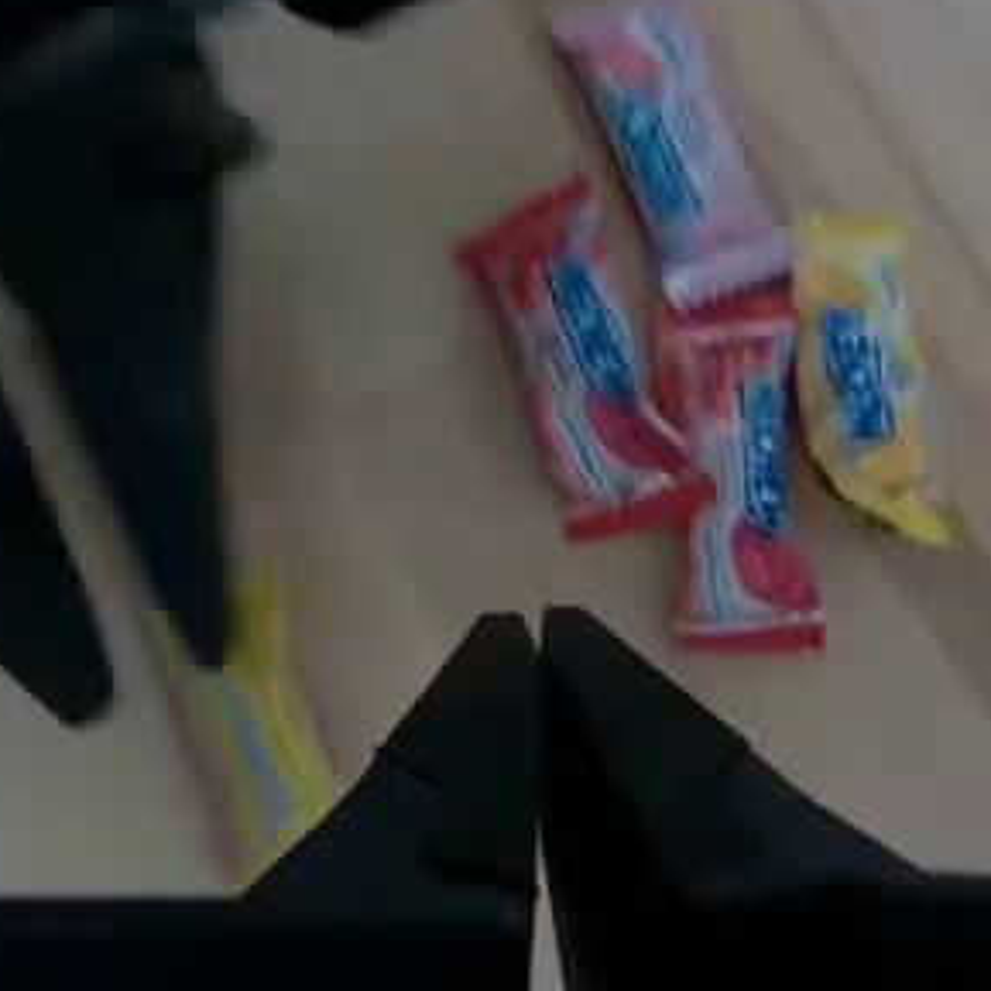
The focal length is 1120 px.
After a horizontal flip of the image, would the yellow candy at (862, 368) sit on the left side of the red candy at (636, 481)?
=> yes
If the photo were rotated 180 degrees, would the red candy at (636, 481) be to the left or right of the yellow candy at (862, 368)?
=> right
